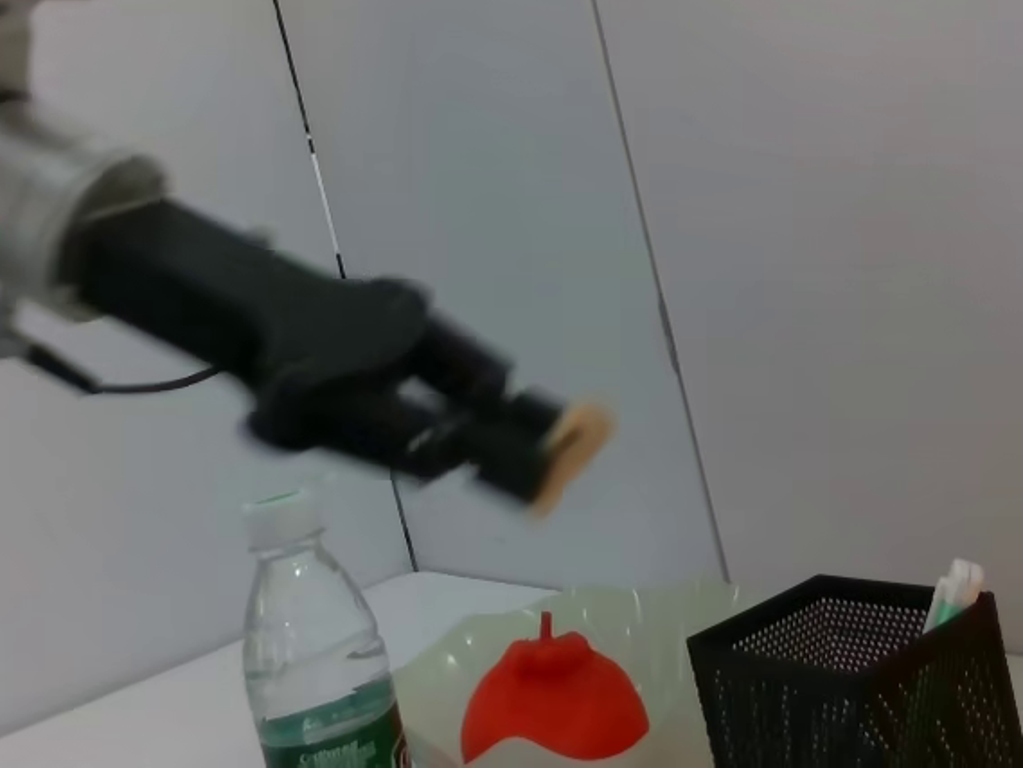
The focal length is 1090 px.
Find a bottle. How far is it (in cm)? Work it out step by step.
Location: (313, 662)
Opposite edges: (243, 652), (377, 623)
Size in pixels = √((377 - 243)² + (652 - 623)²) = 137 px
Actual size ≈ 5.6 cm
Distance = focal length × actual size / size in pixels = 1090 × 5.6 / 137 = 44.6 cm
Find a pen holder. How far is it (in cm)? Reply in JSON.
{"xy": [844, 680], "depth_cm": 32.0}
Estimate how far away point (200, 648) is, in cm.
92.3
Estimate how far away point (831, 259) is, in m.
0.60
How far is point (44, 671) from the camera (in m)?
0.86
